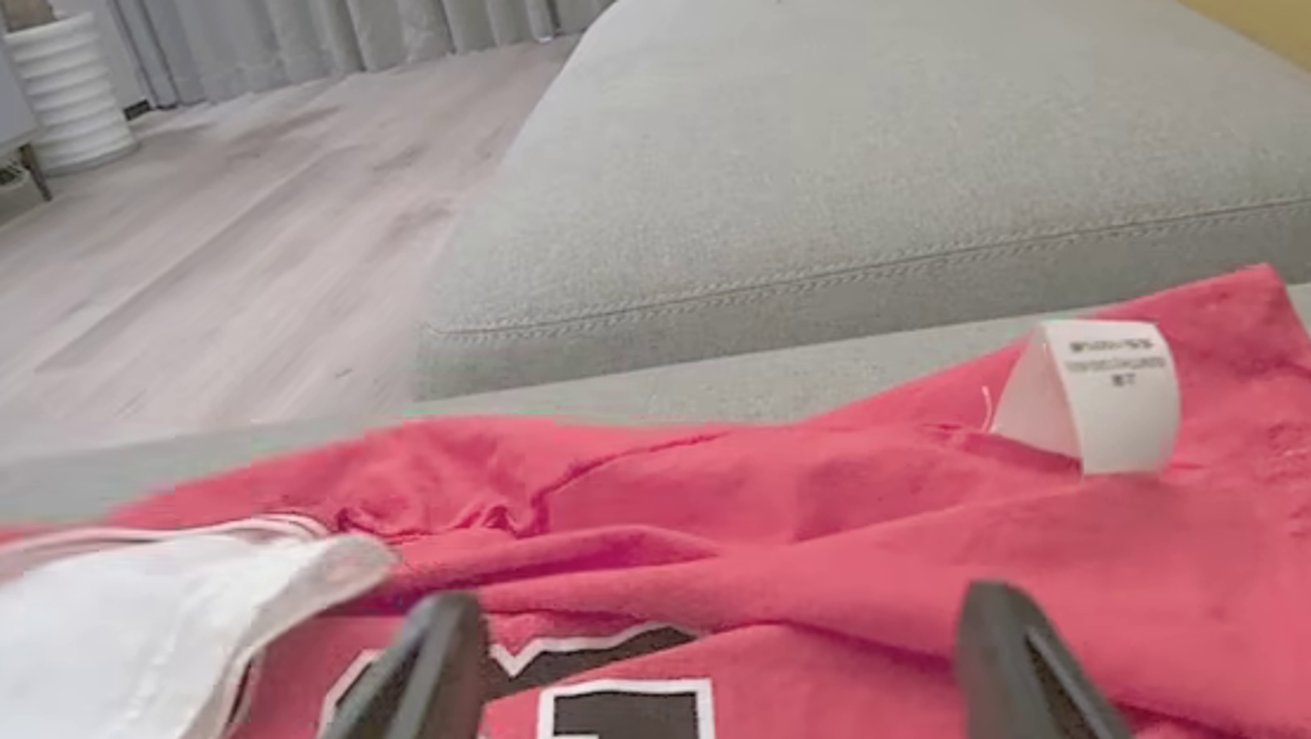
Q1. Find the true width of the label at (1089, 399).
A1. The label at (1089, 399) measures 3.5 cm across.

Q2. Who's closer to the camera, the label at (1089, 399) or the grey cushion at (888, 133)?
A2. The label at (1089, 399) and the grey cushion at (888, 133) differ in depth, and the closer of them is the label.

